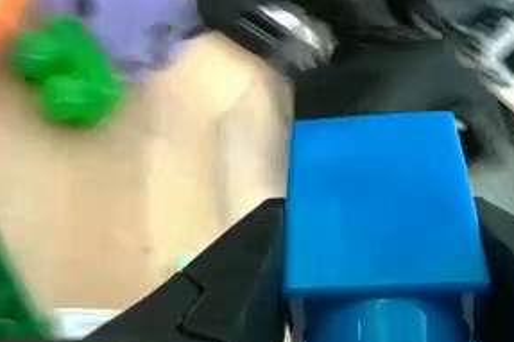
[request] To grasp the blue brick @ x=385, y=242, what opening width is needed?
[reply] 3 cm.
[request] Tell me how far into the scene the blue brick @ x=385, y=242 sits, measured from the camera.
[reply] 9 cm.
